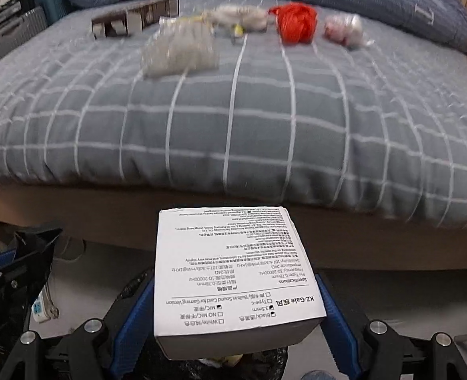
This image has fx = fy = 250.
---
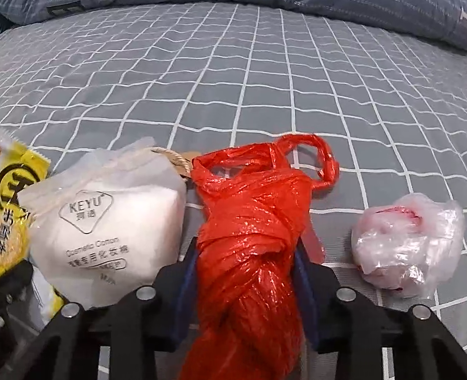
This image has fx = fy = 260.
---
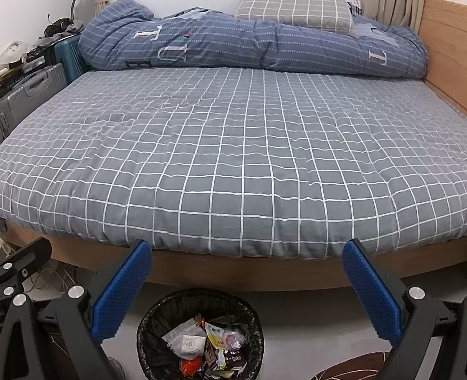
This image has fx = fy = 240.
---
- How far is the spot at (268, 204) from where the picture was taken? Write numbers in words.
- Thirty-seven centimetres.
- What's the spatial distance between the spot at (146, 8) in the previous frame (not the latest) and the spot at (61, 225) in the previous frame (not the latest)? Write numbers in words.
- Fifty-nine centimetres.
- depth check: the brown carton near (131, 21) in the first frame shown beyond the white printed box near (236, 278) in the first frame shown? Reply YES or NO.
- YES.
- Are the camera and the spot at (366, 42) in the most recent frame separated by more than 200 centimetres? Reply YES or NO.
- NO.
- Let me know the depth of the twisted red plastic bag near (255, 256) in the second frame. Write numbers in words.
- Ten centimetres.
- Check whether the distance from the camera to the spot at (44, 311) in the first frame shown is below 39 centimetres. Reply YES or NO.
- NO.
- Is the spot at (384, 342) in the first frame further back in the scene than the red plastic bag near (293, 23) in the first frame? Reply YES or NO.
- NO.
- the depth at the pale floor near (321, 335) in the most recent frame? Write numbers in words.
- Sixty-three centimetres.
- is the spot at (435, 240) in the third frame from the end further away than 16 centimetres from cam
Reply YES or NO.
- YES.
